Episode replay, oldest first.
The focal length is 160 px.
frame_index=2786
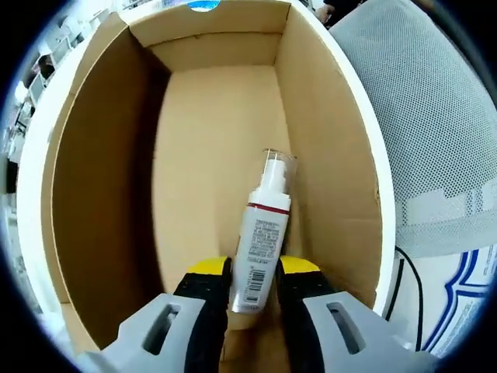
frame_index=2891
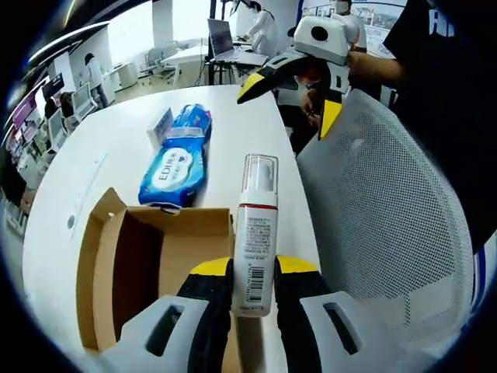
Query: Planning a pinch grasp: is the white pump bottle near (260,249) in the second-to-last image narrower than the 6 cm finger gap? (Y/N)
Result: Y
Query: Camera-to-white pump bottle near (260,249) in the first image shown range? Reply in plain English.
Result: The camera is 9.7 cm from the white pump bottle near (260,249) in the first image shown.
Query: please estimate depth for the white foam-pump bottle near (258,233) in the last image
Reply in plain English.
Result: Roughly 10.2 cm from the viewpoint.
